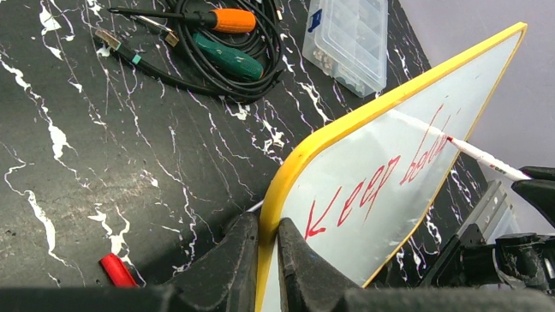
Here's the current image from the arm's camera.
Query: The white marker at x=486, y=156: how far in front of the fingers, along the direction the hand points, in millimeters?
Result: 138 millimeters
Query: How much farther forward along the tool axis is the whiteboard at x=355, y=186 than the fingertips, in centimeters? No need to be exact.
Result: 4 centimeters
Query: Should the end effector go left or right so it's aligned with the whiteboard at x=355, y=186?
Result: Right
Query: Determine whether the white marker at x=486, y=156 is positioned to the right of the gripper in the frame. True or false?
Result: True
